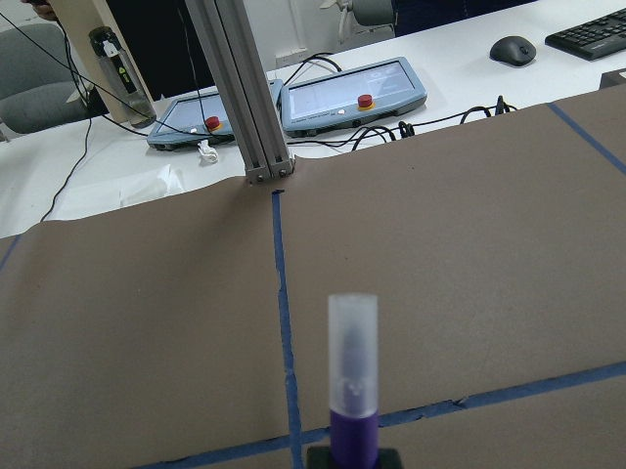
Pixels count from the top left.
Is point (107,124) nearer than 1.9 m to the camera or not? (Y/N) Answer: Y
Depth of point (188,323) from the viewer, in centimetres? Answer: about 47.1 cm
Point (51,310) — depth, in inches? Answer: about 21.0 in
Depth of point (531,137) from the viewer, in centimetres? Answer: about 58.7 cm
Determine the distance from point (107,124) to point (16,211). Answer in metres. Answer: about 0.361 m
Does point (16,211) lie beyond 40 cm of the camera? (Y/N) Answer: Y
